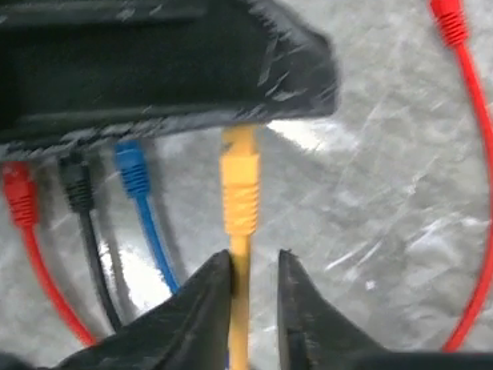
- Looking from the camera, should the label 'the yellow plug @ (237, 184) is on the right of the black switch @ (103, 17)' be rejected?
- no
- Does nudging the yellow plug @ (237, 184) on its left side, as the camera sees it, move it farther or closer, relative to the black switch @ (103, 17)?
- farther
